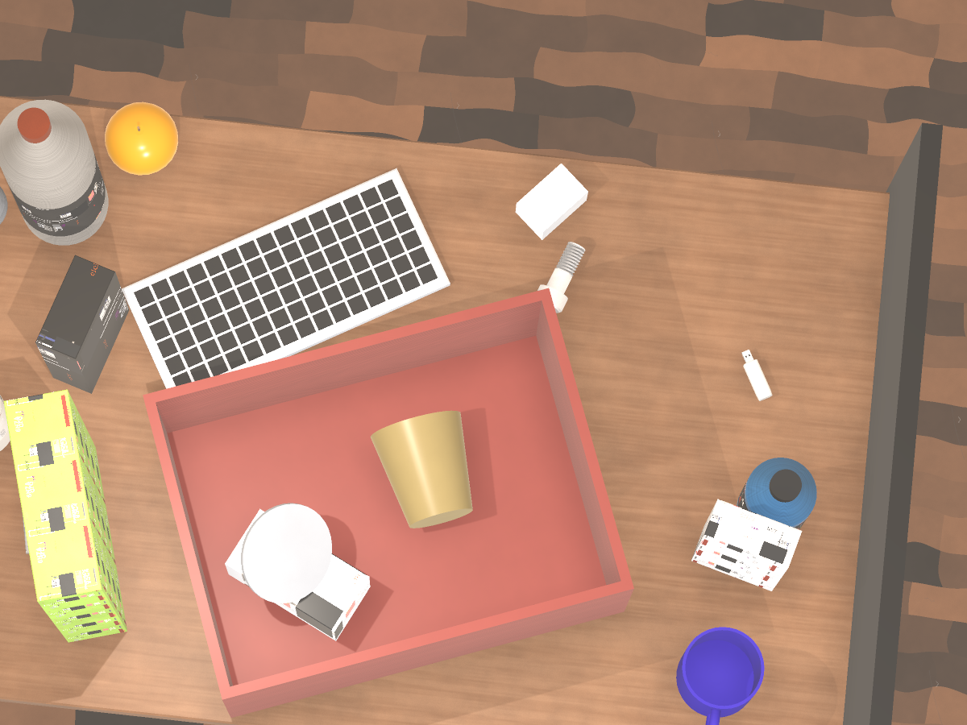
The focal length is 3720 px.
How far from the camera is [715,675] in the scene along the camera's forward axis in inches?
143.76

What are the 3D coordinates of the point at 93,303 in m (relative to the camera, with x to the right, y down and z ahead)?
(-0.371, -0.056, 3.534)

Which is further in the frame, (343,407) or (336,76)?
(336,76)

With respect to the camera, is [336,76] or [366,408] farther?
[336,76]

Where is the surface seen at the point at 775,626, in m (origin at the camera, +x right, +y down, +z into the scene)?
(0.288, 0.260, 3.666)

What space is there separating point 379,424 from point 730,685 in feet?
1.42

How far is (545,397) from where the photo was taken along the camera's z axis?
12.151 feet

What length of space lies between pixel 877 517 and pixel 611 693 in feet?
1.07

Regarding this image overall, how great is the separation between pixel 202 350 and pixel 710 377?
506mm

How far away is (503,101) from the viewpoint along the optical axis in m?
4.54

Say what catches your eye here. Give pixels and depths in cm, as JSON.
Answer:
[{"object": "box", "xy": [83, 324], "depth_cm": 353.0}]

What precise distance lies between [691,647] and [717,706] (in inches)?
2.86

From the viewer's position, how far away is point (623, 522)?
12.085ft

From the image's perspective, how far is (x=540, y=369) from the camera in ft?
12.17

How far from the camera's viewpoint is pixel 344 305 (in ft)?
12.15

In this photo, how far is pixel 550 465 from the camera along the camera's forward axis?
3690 millimetres

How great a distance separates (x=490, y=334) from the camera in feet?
11.97
